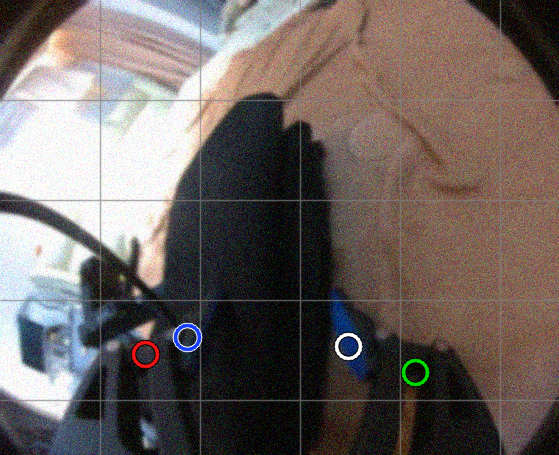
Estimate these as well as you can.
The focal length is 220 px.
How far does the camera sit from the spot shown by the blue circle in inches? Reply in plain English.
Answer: Somewhere near 2.8 inches.
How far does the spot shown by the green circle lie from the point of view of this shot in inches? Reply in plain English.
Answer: Approximately 2.2 inches.
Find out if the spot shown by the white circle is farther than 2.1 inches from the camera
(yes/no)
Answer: Yes
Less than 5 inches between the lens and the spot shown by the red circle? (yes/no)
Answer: Yes
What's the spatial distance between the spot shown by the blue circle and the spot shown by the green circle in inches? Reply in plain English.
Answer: 3.3 inches
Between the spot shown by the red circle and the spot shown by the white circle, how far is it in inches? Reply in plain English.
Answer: About 3.1 inches, straight-line.
